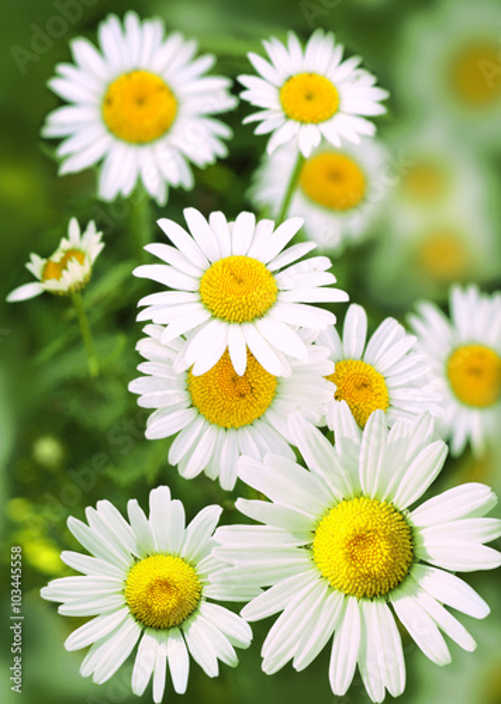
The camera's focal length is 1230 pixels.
Ignore everything else; how wide is the yellow pollen disc seen at (x=363, y=548), in mm?
Answer: Approximately 16 mm
Estimate the distance between the camera and the large daisy bloom seen at (x=238, y=290). Answer in mm.
Answer: Approximately 217 mm
Does a 20 mm opening suffice to grasp the large daisy bloom seen at (x=238, y=290) across its width? Reply YES or NO.
Answer: NO
At what distance from the camera does the yellow pollen disc seen at (x=363, y=548) appear, in mm?
Answer: Approximately 200 mm
